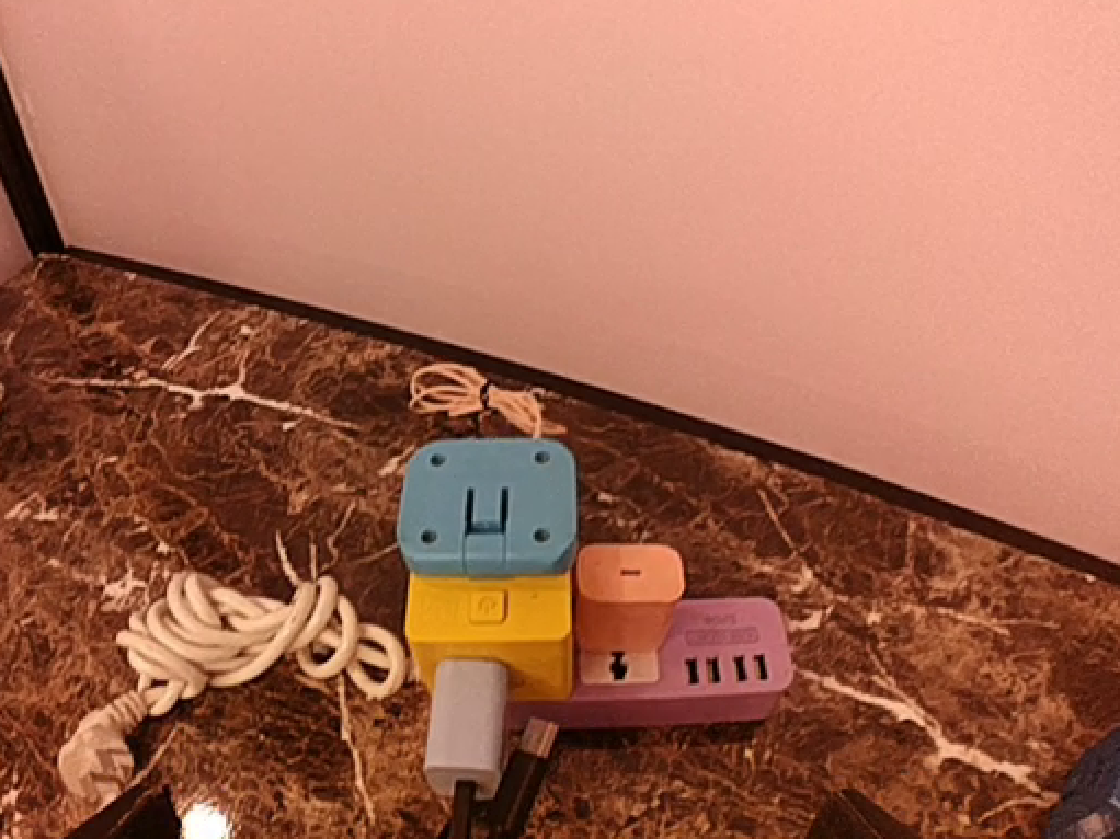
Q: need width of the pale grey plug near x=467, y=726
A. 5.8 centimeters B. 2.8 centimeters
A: B
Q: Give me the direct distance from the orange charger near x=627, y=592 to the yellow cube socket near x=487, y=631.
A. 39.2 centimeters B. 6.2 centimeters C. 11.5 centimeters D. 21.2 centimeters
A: B
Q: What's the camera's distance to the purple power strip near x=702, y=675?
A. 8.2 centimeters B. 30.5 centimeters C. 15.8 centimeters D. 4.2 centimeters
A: B
